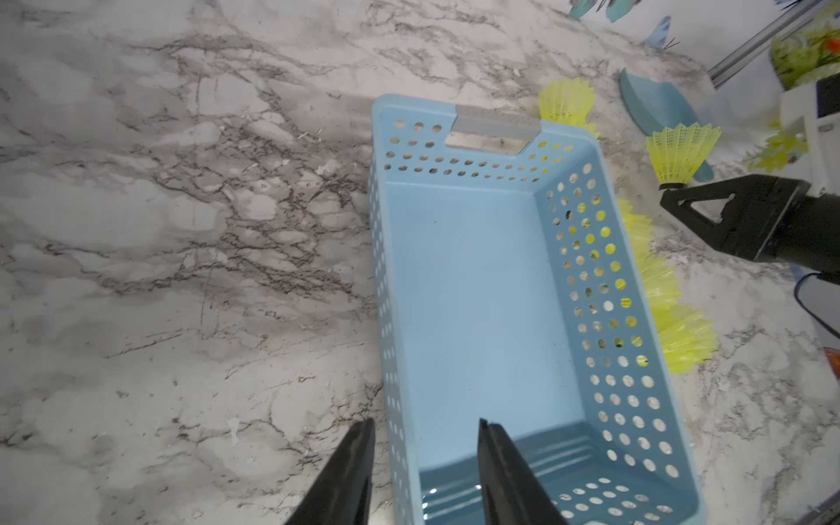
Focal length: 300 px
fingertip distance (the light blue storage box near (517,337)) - 202 mm.
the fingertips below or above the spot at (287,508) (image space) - Above.
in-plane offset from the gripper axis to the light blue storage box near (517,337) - Right 88 mm, down 92 mm.
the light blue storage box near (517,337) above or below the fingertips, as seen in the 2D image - Above.
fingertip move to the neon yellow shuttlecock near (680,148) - Right 268 mm, up 53 mm, forward 263 mm.
